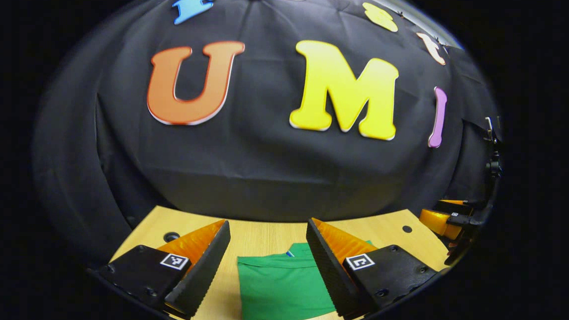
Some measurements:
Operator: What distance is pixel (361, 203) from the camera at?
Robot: About 51 centimeters from the camera.
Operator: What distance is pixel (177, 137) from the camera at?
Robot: About 36 centimeters from the camera.
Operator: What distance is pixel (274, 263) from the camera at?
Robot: About 31 centimeters from the camera.
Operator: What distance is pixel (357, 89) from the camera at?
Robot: About 37 centimeters from the camera.
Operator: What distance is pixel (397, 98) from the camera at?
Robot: About 39 centimeters from the camera.
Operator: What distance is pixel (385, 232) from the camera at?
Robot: About 44 centimeters from the camera.
